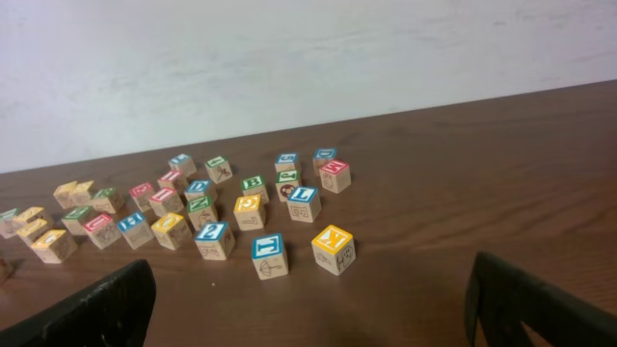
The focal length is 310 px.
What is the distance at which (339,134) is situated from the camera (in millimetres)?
564

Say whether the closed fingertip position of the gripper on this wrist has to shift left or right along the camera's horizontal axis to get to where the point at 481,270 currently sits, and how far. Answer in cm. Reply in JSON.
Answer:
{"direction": "right", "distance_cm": 5.2}

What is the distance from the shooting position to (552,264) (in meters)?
0.267

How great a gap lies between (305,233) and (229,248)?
0.086 metres

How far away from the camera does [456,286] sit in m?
0.266

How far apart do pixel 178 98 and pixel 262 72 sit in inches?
6.88

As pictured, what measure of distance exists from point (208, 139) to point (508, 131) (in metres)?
0.538

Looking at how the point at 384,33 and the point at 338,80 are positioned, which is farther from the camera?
the point at 338,80

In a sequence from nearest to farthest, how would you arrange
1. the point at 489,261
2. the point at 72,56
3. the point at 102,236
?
1. the point at 489,261
2. the point at 102,236
3. the point at 72,56

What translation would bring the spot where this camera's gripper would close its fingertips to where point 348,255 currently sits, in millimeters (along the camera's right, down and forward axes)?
(42, 46, 206)

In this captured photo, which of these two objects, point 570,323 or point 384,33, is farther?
point 384,33

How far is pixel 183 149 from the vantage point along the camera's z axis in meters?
0.635

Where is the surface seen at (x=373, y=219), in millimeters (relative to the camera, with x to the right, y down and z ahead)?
(78, 54, 357)

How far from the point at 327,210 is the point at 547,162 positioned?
11.12 inches

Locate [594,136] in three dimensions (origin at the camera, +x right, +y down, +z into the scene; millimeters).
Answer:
(391, -48, 419)

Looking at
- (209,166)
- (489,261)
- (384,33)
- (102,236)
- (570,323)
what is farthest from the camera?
(384,33)

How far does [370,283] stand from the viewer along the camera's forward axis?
0.284m

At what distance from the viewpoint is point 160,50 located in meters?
0.558

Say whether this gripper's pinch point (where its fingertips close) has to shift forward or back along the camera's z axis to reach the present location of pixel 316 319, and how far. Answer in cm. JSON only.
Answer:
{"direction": "forward", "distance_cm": 16.9}

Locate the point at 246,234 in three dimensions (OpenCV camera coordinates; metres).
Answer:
(-0.071, 0.075, 0.374)

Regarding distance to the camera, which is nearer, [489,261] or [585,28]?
[489,261]

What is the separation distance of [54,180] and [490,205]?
768 mm

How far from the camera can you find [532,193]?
34.6cm

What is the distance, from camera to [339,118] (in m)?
0.613

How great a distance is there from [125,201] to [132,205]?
0.026m

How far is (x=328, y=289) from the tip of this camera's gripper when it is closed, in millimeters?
207

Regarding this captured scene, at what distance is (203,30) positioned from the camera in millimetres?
538
